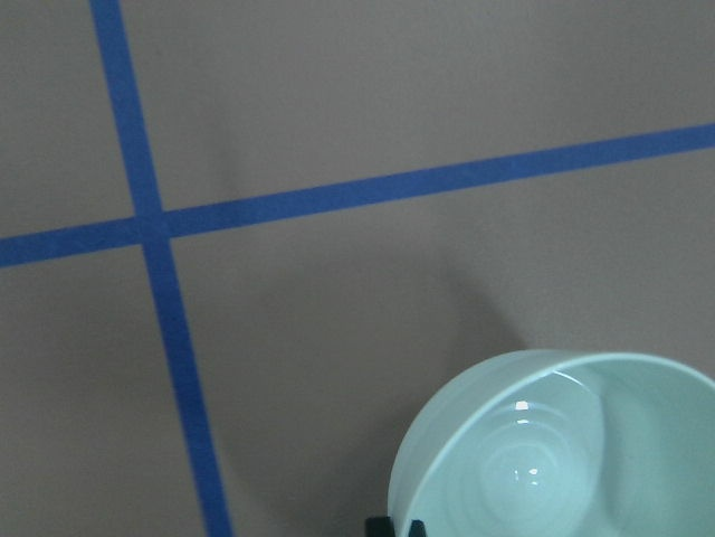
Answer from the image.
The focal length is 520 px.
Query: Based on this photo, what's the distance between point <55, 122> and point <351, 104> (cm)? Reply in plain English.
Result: The segment joining point <55, 122> and point <351, 104> has a length of 11.5 cm.
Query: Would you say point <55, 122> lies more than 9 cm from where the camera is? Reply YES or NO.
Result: YES.
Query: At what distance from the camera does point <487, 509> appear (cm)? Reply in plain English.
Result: The distance between the lens and point <487, 509> is 20.2 cm.
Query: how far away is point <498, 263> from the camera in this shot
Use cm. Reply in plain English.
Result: Point <498, 263> appears at a camera distance of 21.8 cm.
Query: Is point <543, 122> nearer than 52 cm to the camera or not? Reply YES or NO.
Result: YES.
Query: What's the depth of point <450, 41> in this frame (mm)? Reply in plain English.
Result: Point <450, 41> is at a depth of 215 mm.
